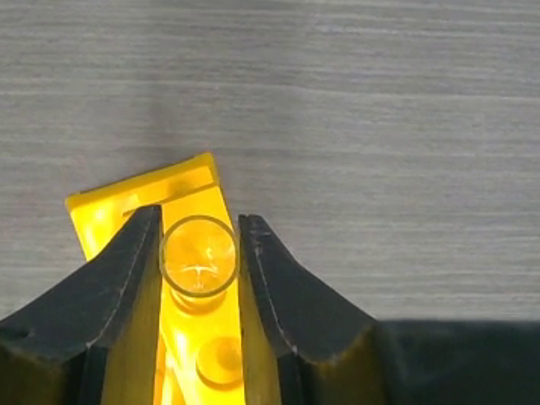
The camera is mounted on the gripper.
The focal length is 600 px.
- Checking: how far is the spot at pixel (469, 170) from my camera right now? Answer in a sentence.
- The depth of the spot at pixel (469, 170) is 33 cm.
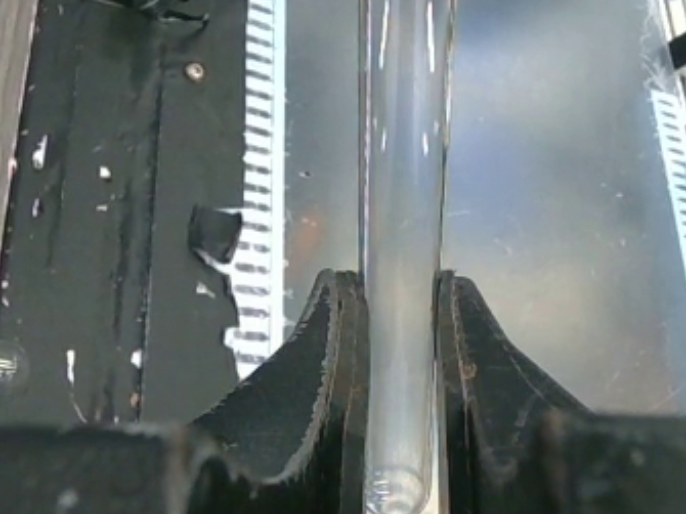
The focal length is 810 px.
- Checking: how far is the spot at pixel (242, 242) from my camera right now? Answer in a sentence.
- The depth of the spot at pixel (242, 242) is 40 cm.
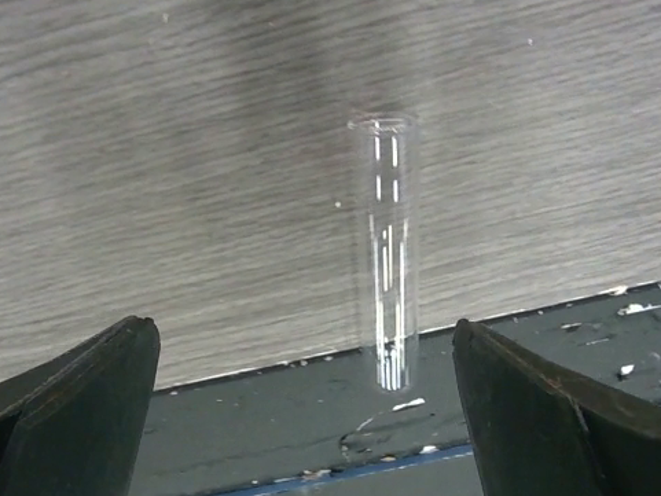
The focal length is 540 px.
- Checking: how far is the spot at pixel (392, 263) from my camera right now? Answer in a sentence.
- The depth of the spot at pixel (392, 263) is 19 cm.
